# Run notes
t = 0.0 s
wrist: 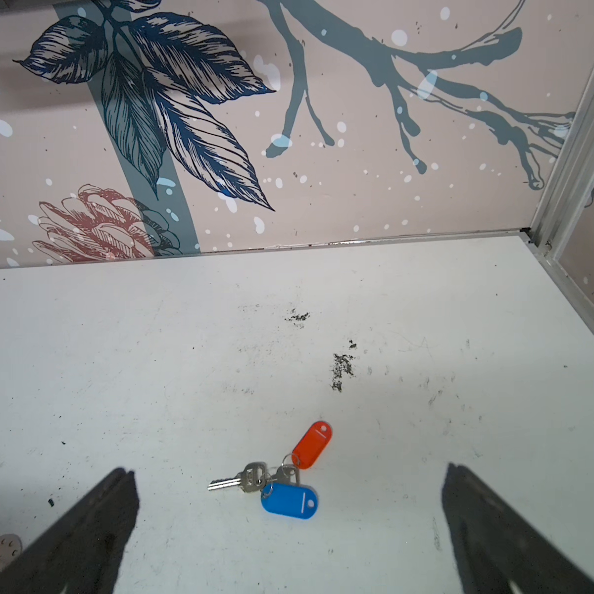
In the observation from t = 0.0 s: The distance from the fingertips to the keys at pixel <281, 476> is 235 mm.
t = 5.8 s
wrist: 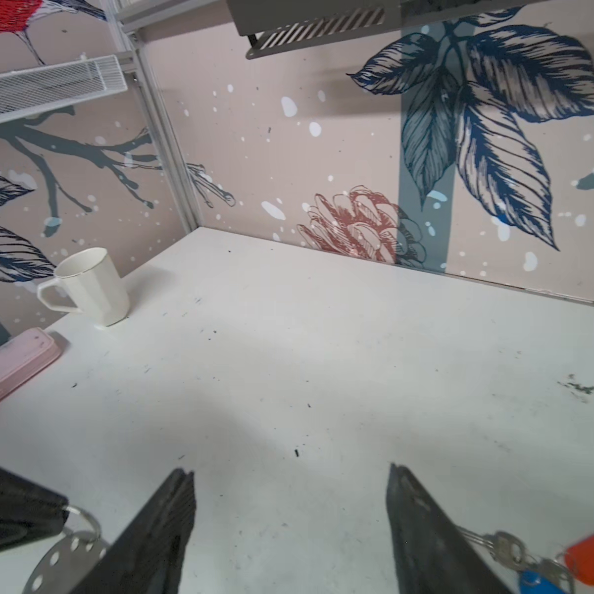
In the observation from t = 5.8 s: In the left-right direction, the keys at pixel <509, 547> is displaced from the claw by 175 mm to the right.
